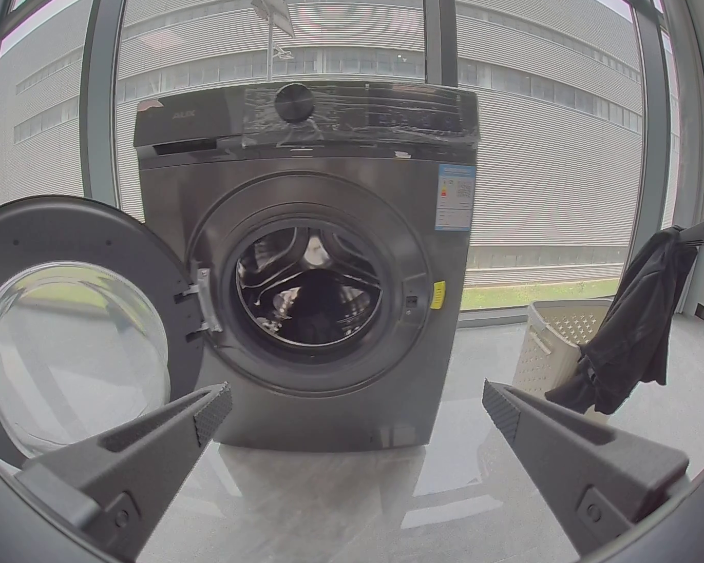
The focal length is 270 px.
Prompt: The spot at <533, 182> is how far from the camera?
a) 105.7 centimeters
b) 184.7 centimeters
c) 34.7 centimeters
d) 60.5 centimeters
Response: a

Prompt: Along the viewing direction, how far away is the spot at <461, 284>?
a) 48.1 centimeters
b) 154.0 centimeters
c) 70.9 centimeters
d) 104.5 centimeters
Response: a

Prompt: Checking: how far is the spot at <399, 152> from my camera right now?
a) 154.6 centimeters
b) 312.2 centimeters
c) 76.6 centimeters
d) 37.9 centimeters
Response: d

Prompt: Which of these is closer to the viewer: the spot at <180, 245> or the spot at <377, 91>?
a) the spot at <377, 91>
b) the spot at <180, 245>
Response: a

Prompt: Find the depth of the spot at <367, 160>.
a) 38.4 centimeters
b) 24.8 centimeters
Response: a

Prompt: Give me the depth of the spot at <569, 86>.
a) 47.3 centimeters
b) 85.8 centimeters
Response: b

